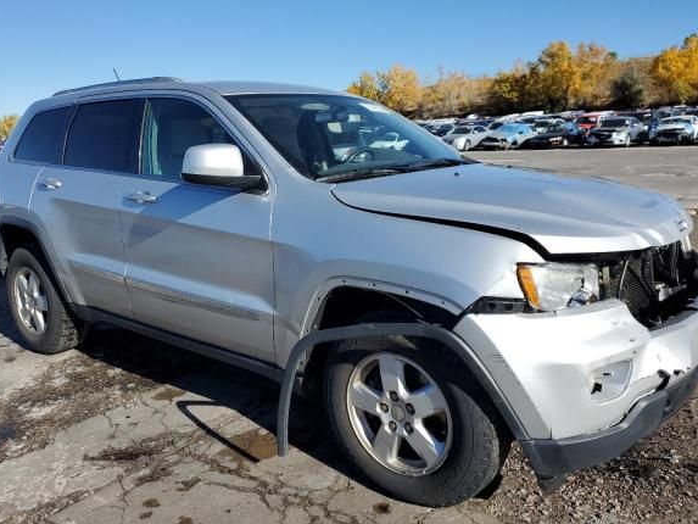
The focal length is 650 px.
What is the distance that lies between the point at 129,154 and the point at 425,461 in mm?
2477

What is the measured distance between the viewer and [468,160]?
3851mm

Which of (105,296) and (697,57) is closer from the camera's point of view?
(105,296)

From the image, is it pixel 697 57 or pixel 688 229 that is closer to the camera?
pixel 688 229

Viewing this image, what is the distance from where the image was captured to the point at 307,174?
306 centimetres

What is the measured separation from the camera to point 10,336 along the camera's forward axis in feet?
18.0

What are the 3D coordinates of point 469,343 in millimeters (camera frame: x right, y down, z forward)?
(427, 287, 2320)

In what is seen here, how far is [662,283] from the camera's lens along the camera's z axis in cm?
284

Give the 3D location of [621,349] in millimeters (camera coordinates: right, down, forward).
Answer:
(957, 305, 2301)

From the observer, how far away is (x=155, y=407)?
3.93m

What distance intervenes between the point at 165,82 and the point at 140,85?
209 millimetres

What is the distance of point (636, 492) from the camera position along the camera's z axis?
279 cm

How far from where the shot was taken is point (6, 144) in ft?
16.5

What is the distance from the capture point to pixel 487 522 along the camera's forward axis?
2672 millimetres

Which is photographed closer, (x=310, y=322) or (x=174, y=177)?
(x=310, y=322)

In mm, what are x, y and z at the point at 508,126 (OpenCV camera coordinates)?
(9338, -7951, 38161)

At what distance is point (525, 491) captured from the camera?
2.86 metres

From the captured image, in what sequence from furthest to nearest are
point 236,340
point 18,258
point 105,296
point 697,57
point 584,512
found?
point 697,57 → point 18,258 → point 105,296 → point 236,340 → point 584,512

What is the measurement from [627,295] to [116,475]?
247 cm

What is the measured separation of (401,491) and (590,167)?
2034 centimetres

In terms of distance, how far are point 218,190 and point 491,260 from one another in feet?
4.99

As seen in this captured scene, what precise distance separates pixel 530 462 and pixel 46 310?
369 centimetres

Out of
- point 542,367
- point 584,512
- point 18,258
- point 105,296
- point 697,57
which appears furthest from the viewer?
point 697,57
